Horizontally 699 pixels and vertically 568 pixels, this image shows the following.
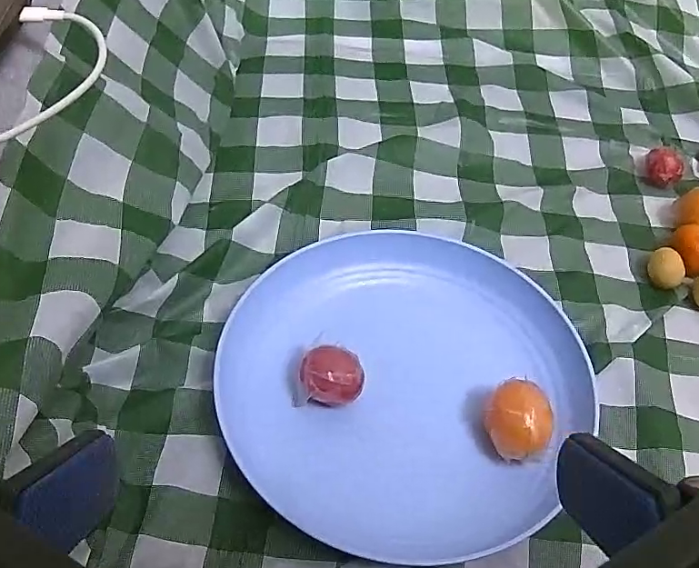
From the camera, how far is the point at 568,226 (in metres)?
0.45

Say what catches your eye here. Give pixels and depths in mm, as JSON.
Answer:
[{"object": "light blue plate", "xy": [408, 484], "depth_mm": 322}, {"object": "wrapped red fruit", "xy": [330, 378], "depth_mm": 331}, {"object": "wrapped orange fruit", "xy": [519, 417], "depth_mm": 324}]

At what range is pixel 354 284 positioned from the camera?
0.39 meters

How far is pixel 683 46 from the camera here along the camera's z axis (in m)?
0.56

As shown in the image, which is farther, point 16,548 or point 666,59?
point 666,59

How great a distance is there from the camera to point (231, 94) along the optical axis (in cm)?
48.3

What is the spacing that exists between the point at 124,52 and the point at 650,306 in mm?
375

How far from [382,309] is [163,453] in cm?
14.7

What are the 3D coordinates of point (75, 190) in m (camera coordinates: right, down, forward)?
(-0.139, -0.047, 0.322)

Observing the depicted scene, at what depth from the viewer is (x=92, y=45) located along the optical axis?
36.7 cm

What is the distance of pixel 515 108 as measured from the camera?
53.0 centimetres

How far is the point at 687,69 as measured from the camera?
563mm

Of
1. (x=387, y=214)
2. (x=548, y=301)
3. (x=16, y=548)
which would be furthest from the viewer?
(x=387, y=214)

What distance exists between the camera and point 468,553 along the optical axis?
288 millimetres

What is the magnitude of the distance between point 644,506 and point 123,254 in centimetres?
25.9

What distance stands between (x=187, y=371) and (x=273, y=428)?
0.06 meters

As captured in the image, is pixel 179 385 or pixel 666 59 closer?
pixel 179 385

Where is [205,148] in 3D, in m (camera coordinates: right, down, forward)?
(-0.093, -0.087, 0.425)
